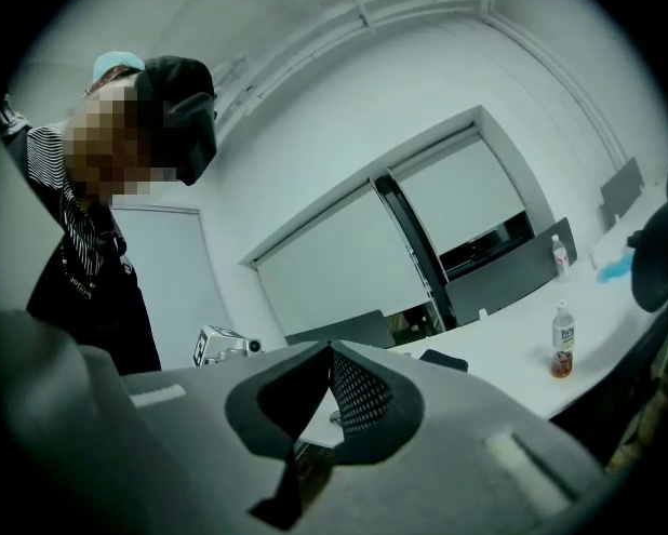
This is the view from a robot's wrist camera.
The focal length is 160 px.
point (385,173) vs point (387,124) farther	point (385,173)
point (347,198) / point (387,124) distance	0.517 meters
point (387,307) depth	0.991 meters
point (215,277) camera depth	1.144 meters
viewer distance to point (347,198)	1.033 meters
